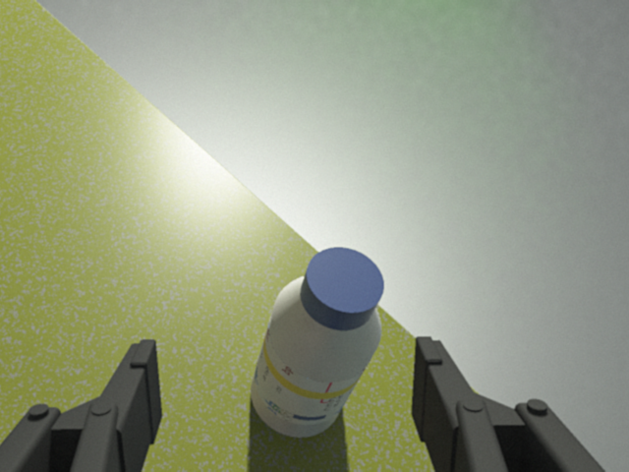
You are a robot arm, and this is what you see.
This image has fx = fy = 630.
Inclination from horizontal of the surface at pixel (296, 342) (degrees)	63°
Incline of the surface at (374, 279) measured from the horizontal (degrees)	0°
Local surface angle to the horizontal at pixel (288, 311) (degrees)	63°
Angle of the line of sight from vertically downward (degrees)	41°
